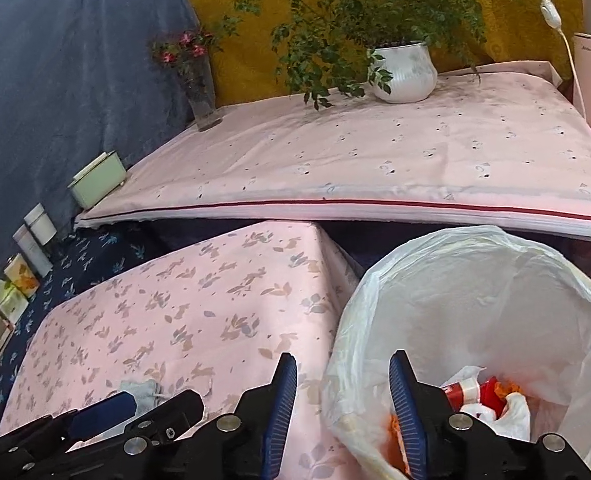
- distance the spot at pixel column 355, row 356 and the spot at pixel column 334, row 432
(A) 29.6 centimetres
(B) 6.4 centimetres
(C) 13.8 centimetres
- B
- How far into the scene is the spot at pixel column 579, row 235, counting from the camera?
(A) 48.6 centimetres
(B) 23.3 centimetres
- B
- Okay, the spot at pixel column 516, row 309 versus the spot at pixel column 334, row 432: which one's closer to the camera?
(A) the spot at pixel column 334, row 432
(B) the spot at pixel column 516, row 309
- A
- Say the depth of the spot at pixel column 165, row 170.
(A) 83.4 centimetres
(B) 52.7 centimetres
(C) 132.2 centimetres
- A
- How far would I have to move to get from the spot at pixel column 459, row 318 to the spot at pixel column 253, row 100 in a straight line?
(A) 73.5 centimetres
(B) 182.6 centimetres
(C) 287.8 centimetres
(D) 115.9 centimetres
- D
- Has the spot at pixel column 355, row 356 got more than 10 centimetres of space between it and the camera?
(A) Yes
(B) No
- A
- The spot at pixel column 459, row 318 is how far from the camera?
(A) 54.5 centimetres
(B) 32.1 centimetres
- B
